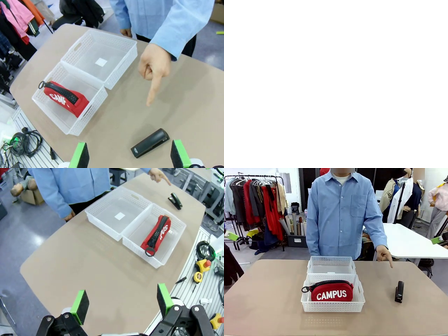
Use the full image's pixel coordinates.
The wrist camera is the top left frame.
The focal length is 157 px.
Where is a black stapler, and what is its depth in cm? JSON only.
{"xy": [149, 143], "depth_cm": 42.5}
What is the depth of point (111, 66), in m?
0.648
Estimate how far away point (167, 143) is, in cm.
45.9
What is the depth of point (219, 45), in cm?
163.6
